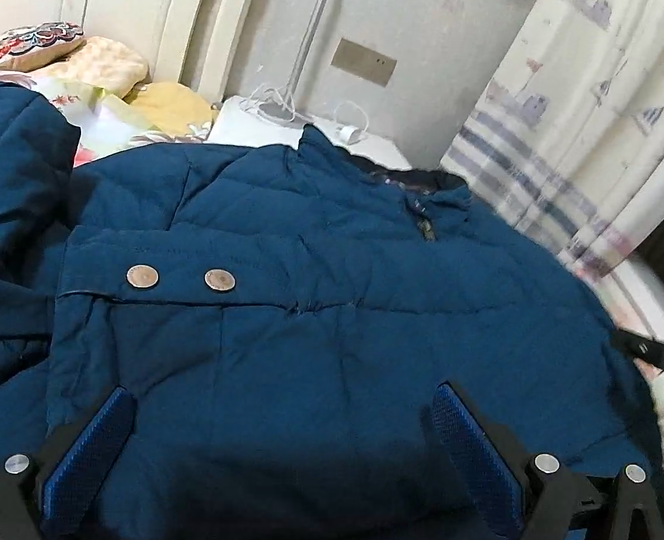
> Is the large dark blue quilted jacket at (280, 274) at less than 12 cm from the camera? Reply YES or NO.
NO
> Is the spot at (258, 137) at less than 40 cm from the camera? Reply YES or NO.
NO
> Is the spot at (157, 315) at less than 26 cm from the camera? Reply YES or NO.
YES
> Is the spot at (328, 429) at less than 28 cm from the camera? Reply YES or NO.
YES
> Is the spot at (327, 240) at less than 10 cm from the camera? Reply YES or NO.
NO
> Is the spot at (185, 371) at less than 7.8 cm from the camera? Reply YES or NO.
NO
